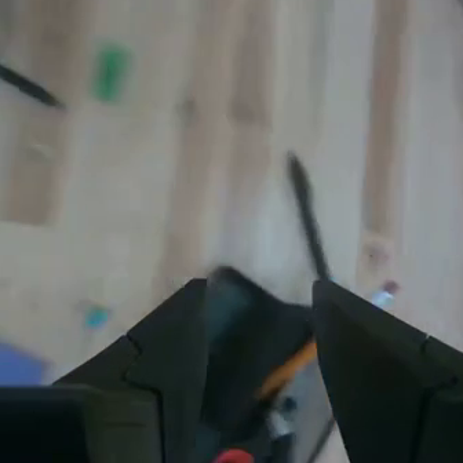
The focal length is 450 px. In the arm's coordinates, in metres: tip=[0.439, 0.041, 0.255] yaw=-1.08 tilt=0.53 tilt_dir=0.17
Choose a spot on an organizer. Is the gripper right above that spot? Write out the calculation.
Organizer: pixel (258, 334)
Going straight down, the gripper lands at: (173, 285)
Error right in the picture ~ 0.070 m
Error up in the picture ~ -0.041 m
Picture right, in the arm's axes = (cos(yaw), sin(yaw)) = (cos(-1.08), sin(-1.08)) = (0.471, -0.882)
Picture up, in the arm's axes = (-sin(yaw), cos(yaw)) = (0.882, 0.471)
Move = error right * picture right + error up * picture up = 0.070 * (0.471, -0.882) + (-0.041) * (0.882, 0.471) = (-0.003, -0.081) m
Target = tip + move = (0.439, 0.041) + (-0.003, -0.081) = (0.436, -0.040) m
Distance to move = sqrt((-0.003)**2 + (-0.081)**2) = 0.081 m
Lined up (within 0.02 m)? 0.081 >= 0.02, so no
